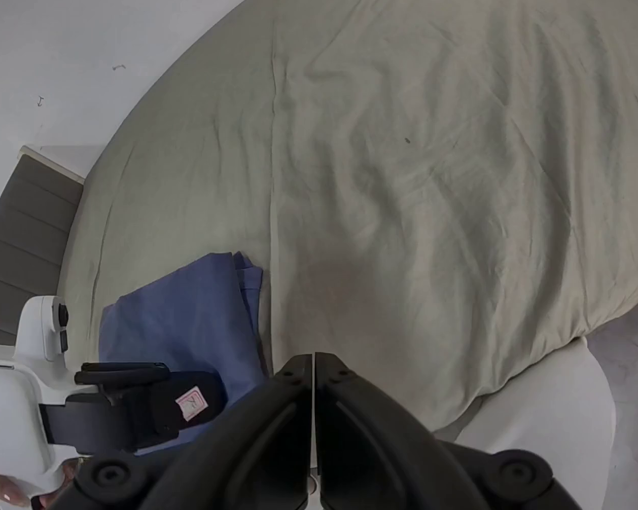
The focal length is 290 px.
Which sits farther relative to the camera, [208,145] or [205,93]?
[205,93]

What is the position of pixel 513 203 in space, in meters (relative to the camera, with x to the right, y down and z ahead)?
(0.126, -0.032, 0.157)

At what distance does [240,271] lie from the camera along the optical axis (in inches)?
9.42

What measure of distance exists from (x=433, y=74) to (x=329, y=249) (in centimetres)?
19.0

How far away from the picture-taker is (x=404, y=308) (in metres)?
0.176

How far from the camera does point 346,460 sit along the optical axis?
0.242ft

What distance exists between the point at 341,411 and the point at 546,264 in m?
0.147

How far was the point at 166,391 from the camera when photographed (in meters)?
0.153

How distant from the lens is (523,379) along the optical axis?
0.128 metres

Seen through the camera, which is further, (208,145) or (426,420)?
(208,145)

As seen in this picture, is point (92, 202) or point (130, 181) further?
point (92, 202)

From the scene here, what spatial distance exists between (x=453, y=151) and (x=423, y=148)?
24 mm

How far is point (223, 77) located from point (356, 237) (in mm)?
451

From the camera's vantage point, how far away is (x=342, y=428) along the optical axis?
7.6 centimetres

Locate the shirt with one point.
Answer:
[186, 322]

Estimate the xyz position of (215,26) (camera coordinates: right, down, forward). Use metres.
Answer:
(-0.349, -0.772, 0.730)

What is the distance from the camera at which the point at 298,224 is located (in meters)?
0.240

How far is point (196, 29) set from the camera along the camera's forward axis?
29.90 inches
